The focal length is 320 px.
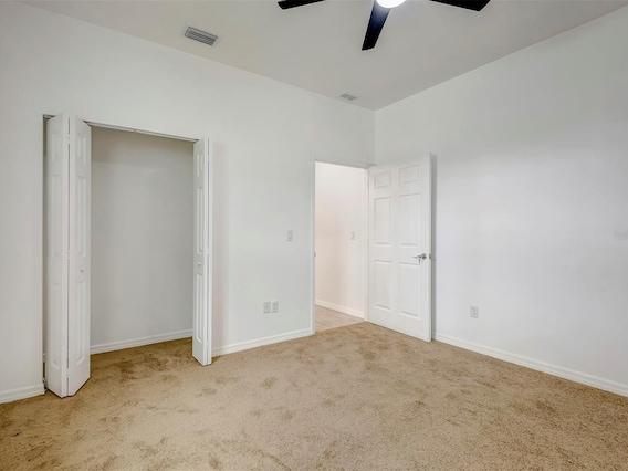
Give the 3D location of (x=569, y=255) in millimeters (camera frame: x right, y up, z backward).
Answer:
(2119, -170, -2740)

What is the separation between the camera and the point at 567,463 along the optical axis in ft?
5.67

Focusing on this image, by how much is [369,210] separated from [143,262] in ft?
9.33

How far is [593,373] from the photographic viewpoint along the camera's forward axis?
2.62m

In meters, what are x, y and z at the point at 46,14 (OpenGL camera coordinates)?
(-2.02, 1.67, -2.31)

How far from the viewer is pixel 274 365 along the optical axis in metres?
2.86

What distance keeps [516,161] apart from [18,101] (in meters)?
4.14

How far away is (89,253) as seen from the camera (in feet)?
8.24

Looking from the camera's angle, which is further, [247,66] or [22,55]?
[247,66]

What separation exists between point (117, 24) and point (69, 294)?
7.10 feet

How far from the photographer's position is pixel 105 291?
3143 millimetres

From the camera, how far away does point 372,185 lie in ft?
14.1

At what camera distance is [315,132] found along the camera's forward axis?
3794mm

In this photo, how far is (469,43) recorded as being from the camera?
287cm

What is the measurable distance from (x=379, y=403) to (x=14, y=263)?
278 centimetres

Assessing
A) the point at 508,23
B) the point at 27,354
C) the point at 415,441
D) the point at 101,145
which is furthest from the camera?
the point at 101,145

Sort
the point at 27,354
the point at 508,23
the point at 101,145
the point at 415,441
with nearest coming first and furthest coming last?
the point at 415,441 < the point at 27,354 < the point at 508,23 < the point at 101,145

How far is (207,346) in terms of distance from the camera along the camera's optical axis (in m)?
2.79

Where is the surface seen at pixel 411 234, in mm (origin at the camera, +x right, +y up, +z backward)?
(1138, 6, -3777)

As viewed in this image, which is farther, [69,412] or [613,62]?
[613,62]

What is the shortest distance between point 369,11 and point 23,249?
122 inches

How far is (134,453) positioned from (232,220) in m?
2.02

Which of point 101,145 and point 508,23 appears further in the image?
point 101,145
